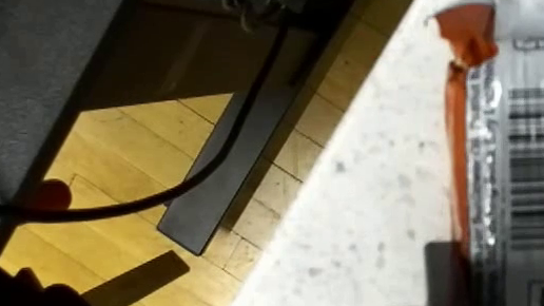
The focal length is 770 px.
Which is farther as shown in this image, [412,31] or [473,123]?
[412,31]

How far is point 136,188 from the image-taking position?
119.4 centimetres

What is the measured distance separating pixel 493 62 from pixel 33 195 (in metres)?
0.216

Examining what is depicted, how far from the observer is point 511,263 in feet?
0.488

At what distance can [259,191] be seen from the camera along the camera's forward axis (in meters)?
1.164

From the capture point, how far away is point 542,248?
0.484 feet

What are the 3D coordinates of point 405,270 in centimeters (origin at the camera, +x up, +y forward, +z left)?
(-2.8, 18.1, -3.2)

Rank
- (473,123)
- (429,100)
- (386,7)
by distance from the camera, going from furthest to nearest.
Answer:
(386,7) → (429,100) → (473,123)

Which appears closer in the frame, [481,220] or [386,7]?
[481,220]

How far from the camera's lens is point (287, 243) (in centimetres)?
18.9

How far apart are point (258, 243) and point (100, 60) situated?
0.885 meters

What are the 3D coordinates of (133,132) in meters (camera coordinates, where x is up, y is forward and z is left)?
(0.028, 1.191, 0.197)

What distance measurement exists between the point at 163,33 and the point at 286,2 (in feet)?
0.689

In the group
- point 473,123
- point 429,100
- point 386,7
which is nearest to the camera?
point 473,123

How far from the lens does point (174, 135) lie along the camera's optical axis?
1173 mm

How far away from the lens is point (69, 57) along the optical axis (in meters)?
0.290

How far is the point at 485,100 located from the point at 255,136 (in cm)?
92.5

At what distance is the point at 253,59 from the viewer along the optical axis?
76.3cm

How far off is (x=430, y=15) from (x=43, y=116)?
170 millimetres

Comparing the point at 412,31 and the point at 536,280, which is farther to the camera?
the point at 412,31

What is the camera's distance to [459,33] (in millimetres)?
151

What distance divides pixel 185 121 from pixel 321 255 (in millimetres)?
992

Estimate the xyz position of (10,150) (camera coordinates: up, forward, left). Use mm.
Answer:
(0, 301, 93)
